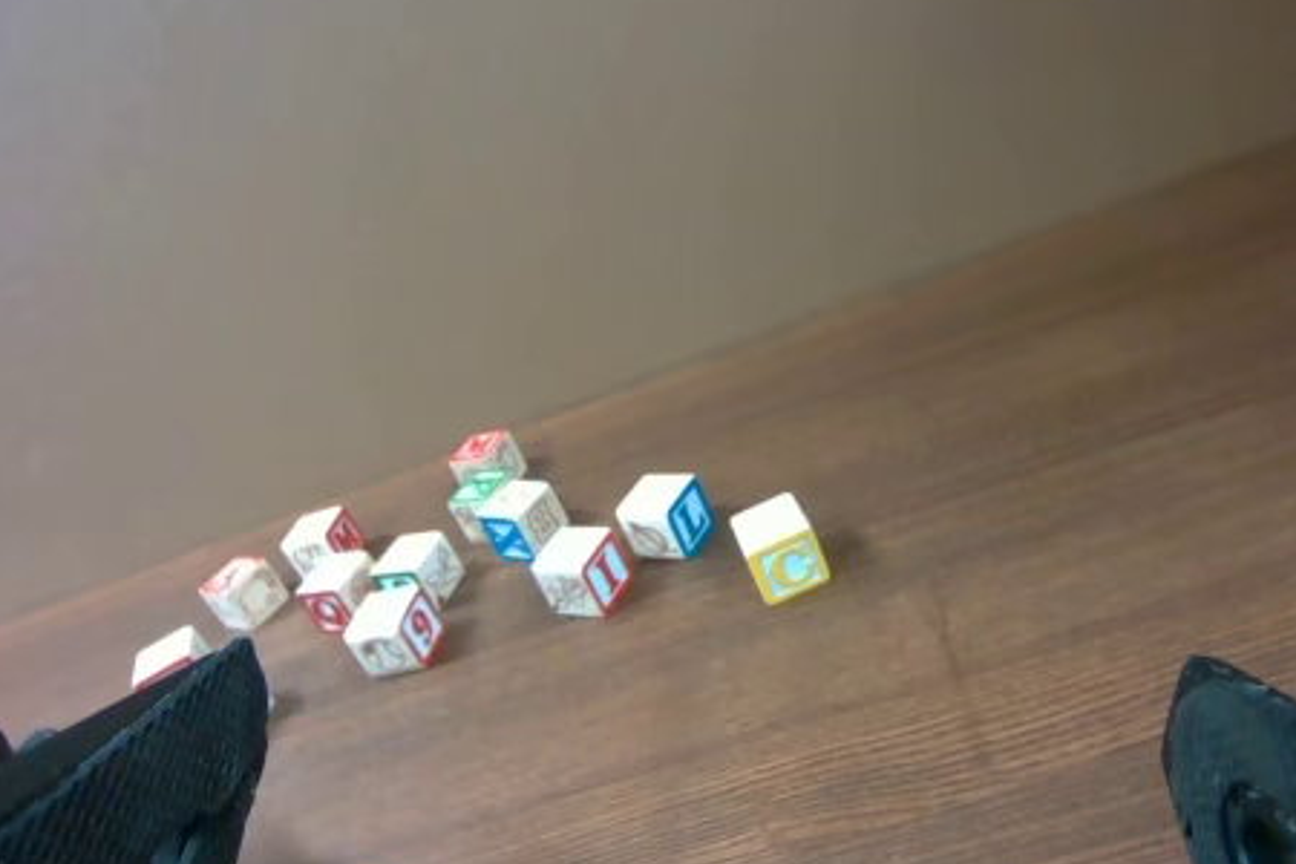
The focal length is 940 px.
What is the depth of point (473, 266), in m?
0.606
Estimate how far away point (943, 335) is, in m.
0.544
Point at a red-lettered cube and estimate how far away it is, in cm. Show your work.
Location: (332, 591)
Edge pixels: (315, 618), (360, 551)
Span in pixels = sqrt((360 - 315)**2 + (618 - 551)**2) = 81 px
Real span ~ 4.0 cm
Depth = focal length * real span / span in pixels = 940 * 4.0 / 81 = 46.4 cm
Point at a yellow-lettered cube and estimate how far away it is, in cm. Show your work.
Location: (773, 534)
Edge pixels: (759, 504), (800, 592)
Span in pixels = sqrt((800 - 759)**2 + (592 - 504)**2) = 97 px
Real span ~ 4.0 cm
Depth = focal length * real span / span in pixels = 940 * 4.0 / 97 = 38.8 cm
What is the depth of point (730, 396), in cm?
57.5
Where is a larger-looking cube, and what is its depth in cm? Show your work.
Location: (663, 514)
Edge pixels: (617, 515), (712, 515)
Span in pixels = 712 - 617 = 95 px
Real span ~ 4.5 cm
Depth = focal length * real span / span in pixels = 940 * 4.5 / 95 = 44.5 cm
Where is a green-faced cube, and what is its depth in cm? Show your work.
Location: (421, 563)
Edge pixels: (385, 555), (461, 572)
Span in pixels = sqrt((461 - 385)**2 + (572 - 555)**2) = 78 px
Real span ~ 4.0 cm
Depth = focal length * real span / span in pixels = 940 * 4.0 / 78 = 48.2 cm
